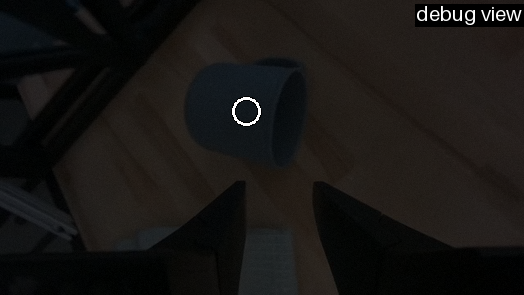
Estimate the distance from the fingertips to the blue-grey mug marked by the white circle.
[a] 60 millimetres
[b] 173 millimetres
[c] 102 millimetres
c
